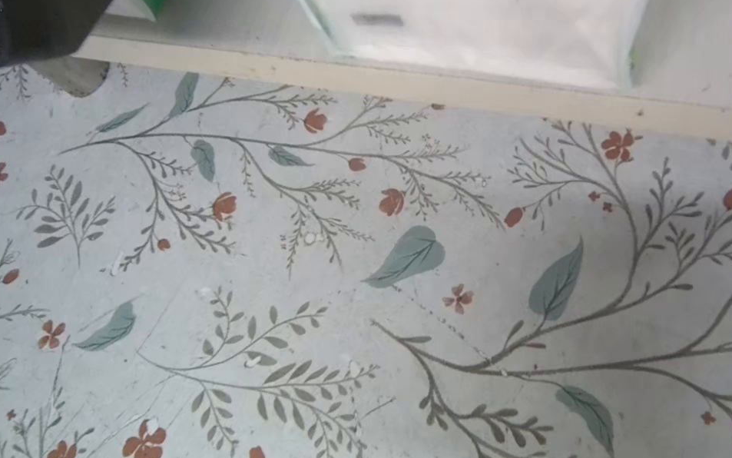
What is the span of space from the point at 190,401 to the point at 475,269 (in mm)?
124

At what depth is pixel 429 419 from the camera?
0.190 metres

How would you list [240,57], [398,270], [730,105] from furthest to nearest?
[398,270] > [240,57] > [730,105]

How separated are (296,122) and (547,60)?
5.84 inches

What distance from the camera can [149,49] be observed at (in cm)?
20.5

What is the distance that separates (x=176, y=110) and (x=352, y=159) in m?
0.100

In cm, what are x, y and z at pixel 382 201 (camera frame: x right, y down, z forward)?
(0.9, -1.1, 22.6)

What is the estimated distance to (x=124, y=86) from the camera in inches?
11.76

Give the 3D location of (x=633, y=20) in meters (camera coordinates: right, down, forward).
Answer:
(0.060, -0.044, 0.105)

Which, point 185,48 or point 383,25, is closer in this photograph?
point 383,25

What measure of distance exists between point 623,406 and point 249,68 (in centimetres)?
17.2

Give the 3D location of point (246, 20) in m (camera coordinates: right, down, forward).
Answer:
(-0.039, -0.068, 0.192)

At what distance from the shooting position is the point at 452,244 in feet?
0.685

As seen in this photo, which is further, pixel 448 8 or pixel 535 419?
pixel 535 419

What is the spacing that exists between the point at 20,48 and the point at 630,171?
19.1 cm

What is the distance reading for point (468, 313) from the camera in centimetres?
19.7

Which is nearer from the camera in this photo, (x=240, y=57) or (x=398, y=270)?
(x=240, y=57)

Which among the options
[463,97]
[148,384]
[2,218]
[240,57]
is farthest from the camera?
[2,218]

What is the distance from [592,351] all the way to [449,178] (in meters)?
0.088

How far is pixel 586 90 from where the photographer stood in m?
0.136

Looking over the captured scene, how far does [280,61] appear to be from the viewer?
7.19 inches

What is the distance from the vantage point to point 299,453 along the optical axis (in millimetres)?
204

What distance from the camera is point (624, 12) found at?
0.104m
